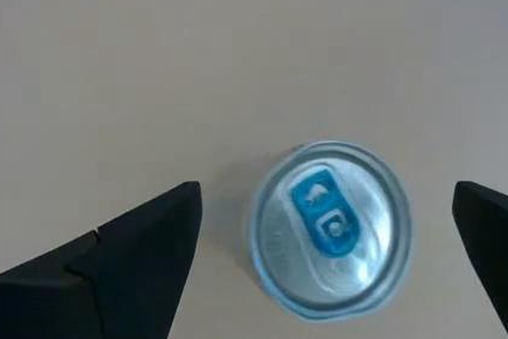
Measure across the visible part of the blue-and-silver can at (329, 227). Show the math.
Physical span ≈ 4.9 cm
Edge pixels: (312, 144), (348, 317)
Apparent span = sqrt((348 - 312)^2 + (317 - 144)^2) = 177 px
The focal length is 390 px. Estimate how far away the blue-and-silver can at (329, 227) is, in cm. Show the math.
Depth = focal length * physical span / apparent span = 390 * 4.9 / 177 = 10.8 cm
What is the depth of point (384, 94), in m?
0.284
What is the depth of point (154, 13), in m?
0.238
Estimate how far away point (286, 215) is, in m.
0.107
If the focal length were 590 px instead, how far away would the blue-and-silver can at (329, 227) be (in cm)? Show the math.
Depth = focal length * physical span / apparent span = 590 * 4.9 / 177 = 16.3 cm
